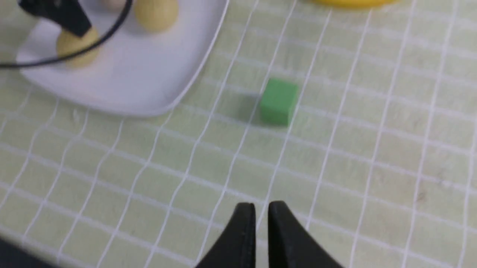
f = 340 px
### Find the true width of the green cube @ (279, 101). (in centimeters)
3.8cm

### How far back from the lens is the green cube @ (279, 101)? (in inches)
14.5in

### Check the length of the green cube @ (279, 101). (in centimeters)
5.5cm

